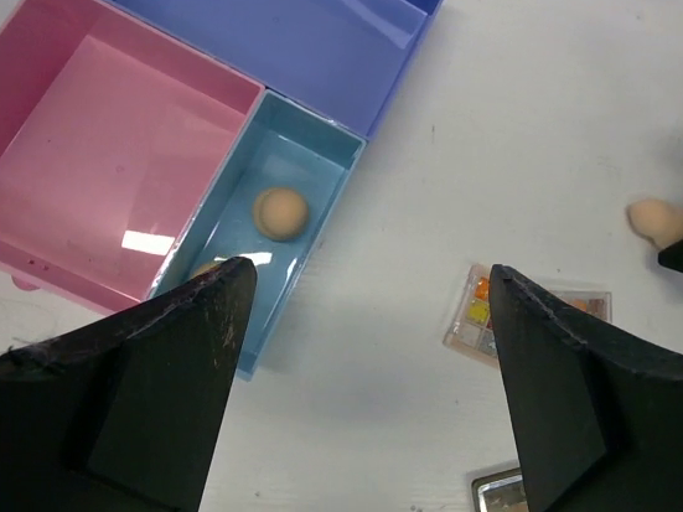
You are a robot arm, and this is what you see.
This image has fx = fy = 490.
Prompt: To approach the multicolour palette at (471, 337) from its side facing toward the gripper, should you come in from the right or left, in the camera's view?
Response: left

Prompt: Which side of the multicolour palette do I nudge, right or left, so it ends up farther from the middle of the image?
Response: left

